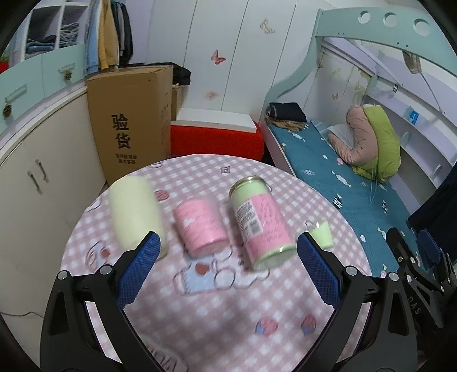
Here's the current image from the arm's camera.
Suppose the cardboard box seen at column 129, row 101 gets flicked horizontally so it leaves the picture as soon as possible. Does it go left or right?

left

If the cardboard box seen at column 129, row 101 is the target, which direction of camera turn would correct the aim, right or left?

left

